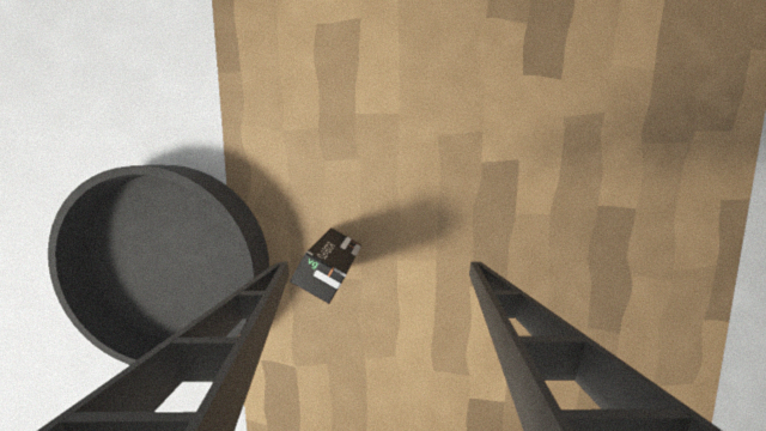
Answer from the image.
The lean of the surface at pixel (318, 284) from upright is 90°.
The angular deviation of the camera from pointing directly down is 11°.
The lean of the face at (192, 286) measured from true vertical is 90°.
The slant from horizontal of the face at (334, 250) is 90°.
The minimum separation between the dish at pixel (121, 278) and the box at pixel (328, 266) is 1.1 in.
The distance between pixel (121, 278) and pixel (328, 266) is 5.8 in.
